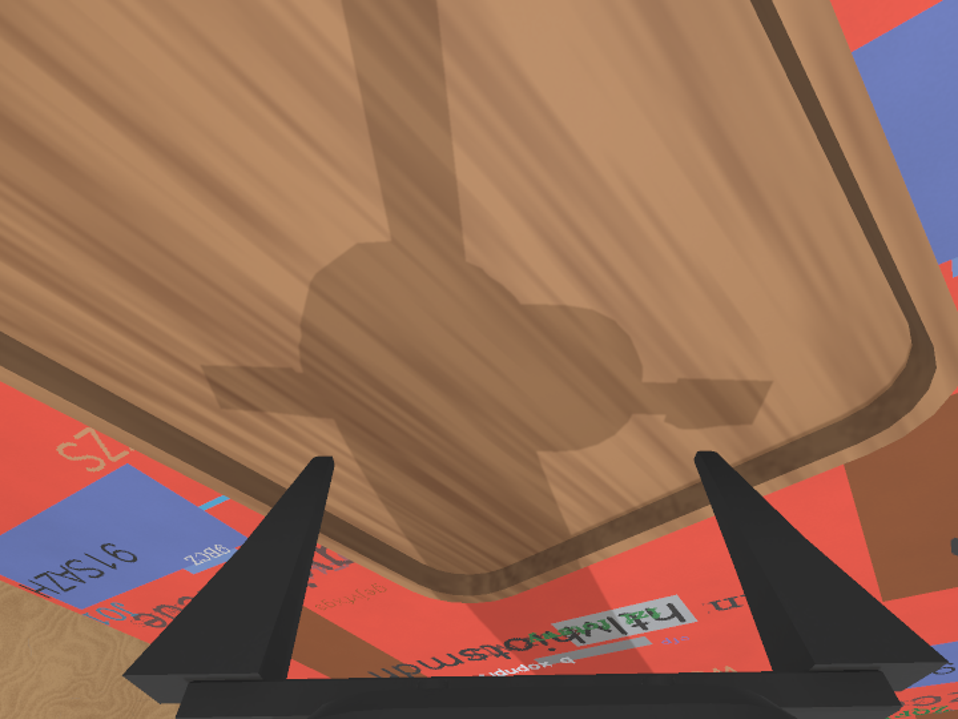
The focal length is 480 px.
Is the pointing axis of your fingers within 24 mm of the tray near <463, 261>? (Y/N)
N.
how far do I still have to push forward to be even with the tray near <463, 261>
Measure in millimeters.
14
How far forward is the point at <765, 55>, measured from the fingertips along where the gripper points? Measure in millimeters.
12
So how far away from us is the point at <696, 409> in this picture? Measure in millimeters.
130
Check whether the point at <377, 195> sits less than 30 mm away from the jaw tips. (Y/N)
N.
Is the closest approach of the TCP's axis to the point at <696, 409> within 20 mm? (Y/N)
N.
